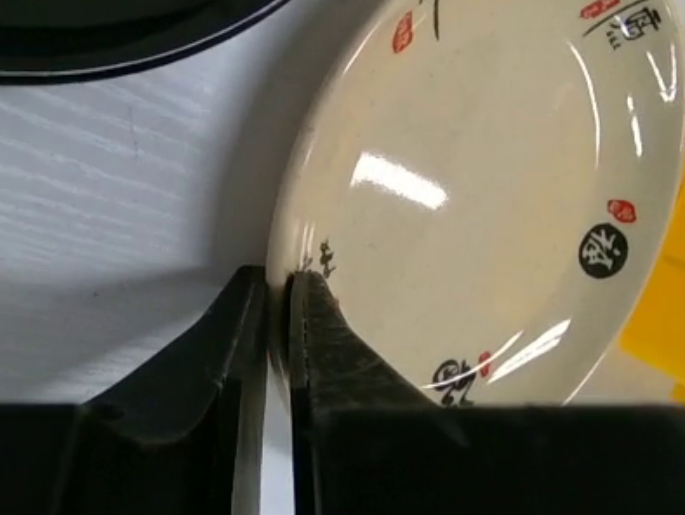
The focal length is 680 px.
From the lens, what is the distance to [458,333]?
0.659ft

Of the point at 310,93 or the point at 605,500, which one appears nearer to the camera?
the point at 605,500

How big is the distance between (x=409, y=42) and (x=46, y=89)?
0.260ft

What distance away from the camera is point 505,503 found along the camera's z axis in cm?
3.2

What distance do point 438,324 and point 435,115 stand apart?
0.06 meters

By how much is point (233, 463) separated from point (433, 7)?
0.364 ft

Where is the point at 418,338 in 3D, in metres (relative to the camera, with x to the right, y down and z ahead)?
(0.021, 0.022, 0.190)

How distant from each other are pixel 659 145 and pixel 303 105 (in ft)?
0.42

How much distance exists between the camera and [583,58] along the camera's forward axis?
7.44 inches

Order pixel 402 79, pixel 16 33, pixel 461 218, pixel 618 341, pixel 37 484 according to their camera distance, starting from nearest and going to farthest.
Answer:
1. pixel 37 484
2. pixel 16 33
3. pixel 402 79
4. pixel 461 218
5. pixel 618 341

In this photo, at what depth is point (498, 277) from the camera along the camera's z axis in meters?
0.20

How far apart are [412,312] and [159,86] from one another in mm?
94

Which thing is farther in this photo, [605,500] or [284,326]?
[284,326]

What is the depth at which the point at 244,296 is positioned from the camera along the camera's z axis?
0.406 feet

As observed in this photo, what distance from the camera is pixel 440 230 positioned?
0.18 m

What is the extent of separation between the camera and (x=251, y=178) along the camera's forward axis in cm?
14.2

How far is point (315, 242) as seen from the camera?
15.4 cm

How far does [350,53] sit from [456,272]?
79mm

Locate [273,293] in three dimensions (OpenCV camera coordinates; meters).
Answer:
(-0.014, 0.007, 0.138)

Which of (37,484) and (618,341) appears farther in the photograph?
(618,341)

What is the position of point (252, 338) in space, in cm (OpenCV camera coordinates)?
(-1.4, 1.2, 10.6)

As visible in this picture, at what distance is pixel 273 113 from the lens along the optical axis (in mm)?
140

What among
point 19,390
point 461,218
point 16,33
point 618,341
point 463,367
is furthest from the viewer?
point 618,341
